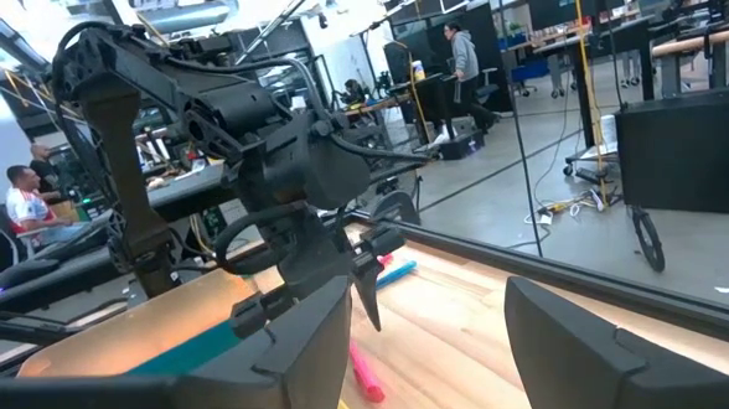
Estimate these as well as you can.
The blue marker: nearer than 200 millimetres to the end effector's fingertips? (Y/N)
N
